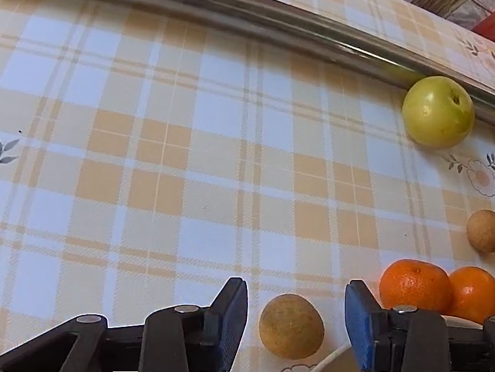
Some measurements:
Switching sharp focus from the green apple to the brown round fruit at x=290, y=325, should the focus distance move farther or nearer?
Nearer
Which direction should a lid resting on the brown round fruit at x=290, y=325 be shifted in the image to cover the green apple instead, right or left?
Right
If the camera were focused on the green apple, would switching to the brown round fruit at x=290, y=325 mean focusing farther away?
No
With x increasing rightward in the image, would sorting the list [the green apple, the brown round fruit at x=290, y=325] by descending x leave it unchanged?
Yes
